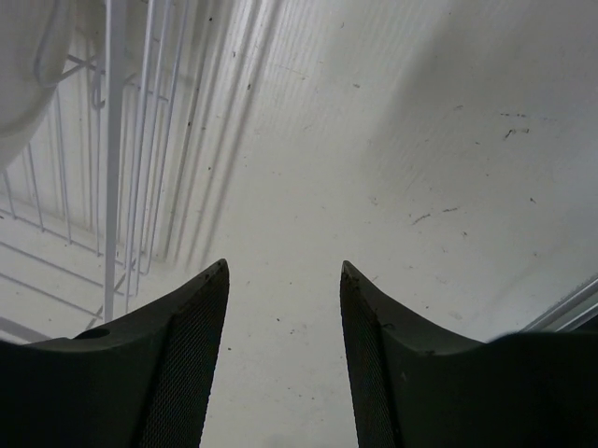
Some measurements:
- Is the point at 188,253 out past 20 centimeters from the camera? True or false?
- True.
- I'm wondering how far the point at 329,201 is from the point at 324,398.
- Approx. 30.6 centimeters.
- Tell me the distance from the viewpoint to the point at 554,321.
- Approx. 31.6 centimeters.
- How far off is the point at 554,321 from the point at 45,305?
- Approx. 60.0 centimeters.
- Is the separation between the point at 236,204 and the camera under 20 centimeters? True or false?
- False.
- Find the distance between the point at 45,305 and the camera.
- Approx. 49.7 centimeters.
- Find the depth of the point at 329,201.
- Approx. 29.5 centimeters.
